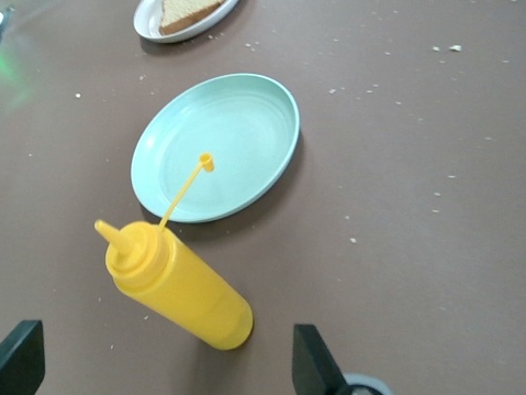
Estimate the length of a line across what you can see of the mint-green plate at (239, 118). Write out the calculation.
True size ≈ 19.5 cm
Edge pixels: (140, 199), (292, 97)
Apparent size = √((292 - 140)² + (199 - 97)²) = 183 px
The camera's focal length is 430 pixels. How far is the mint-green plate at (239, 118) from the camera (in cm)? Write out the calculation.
Depth = focal length × true size / apparent size = 430 × 19.5 / 183 = 45.8 cm
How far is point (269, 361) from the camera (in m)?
0.330
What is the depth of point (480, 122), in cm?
36.3
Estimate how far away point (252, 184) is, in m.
0.425
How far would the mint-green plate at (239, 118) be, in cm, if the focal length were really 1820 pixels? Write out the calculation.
Depth = focal length × true size / apparent size = 1820 × 19.5 / 183 = 193.9 cm
